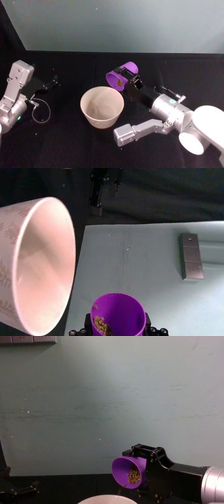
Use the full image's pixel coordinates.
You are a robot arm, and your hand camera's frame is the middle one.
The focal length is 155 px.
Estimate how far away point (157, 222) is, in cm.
91.3
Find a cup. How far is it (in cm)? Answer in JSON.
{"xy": [118, 322], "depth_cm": 16.5}
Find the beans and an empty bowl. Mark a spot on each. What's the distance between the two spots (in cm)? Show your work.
Beans: pixel (103, 326), depth ≈ 16.2 cm
Empty bowl: pixel (4, 285), depth ≈ 9.2 cm
Gap in the image plane ≈ 8.0 cm
Depth gap = 16.2 − 9.2 = 7.0 cm
Total distance = √(gap in the image plane² + depth gap²) = √(8.0² + 7.0²) = 10.6 cm
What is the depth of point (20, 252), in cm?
19.9
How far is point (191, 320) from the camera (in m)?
0.710
